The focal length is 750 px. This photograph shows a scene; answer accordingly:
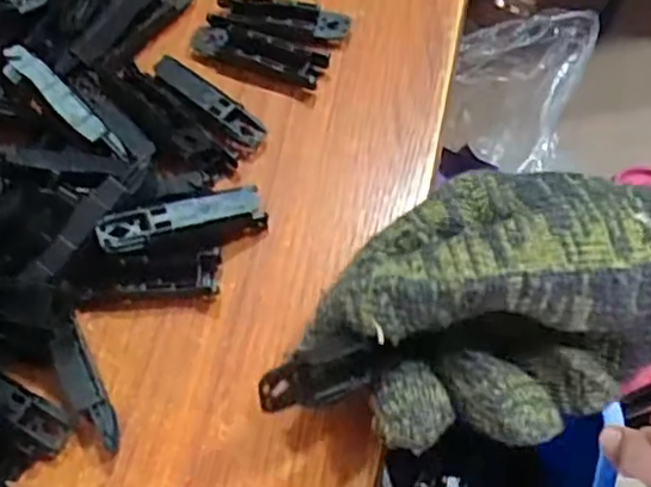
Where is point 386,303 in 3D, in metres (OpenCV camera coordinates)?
(0.019, 0.019, 0.232)

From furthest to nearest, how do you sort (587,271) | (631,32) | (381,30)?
(631,32) → (381,30) → (587,271)

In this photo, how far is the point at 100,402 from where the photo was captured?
0.266 m

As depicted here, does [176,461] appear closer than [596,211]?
No

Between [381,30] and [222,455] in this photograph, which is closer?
[222,455]

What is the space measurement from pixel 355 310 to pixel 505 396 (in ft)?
0.173

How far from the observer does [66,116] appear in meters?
0.310

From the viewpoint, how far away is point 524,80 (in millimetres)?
840

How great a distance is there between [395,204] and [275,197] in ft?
0.164

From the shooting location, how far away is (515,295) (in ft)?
0.751

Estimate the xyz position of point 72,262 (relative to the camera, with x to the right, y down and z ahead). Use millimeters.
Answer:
(-95, 7, 284)

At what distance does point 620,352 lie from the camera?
0.254m

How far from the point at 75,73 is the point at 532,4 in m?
0.860

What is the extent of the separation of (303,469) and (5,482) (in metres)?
0.106

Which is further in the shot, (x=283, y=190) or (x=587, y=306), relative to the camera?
(x=283, y=190)

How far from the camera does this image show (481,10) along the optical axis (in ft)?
3.427

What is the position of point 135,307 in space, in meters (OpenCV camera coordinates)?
(-0.075, 0.025, 0.296)

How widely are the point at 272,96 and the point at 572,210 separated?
0.155m

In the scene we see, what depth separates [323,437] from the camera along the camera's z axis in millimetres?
268

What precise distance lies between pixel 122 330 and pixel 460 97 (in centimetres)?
64.6

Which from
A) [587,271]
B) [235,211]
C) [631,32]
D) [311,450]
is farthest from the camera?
[631,32]

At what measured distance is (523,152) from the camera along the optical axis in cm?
85.8

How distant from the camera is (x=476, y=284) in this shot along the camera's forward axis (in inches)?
9.02
